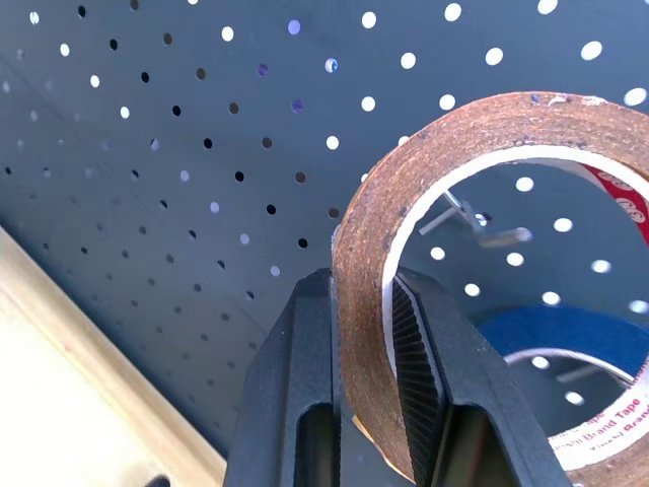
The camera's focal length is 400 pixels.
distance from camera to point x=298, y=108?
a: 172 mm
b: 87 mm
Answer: a: 172 mm
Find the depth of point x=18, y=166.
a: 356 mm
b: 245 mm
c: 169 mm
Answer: b: 245 mm
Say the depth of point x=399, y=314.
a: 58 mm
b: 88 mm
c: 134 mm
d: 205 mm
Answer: b: 88 mm
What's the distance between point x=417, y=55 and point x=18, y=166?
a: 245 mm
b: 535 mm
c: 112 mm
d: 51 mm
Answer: a: 245 mm
